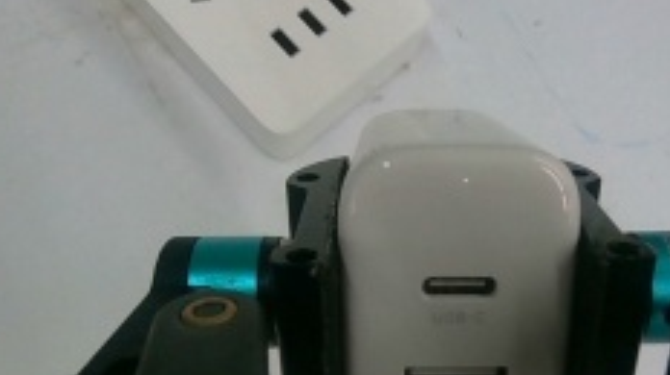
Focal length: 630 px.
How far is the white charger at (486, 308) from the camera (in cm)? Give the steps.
Real size ≈ 3.3 cm
Edges: (347, 308), (567, 308)
Size in pixels = 567 - 347 = 220 px
Distance from the camera = focal length × real size / size in pixels = 630 × 3.3 / 220 = 9.4 cm
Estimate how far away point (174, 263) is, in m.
0.093
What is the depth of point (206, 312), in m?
0.080
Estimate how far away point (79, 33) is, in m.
0.258
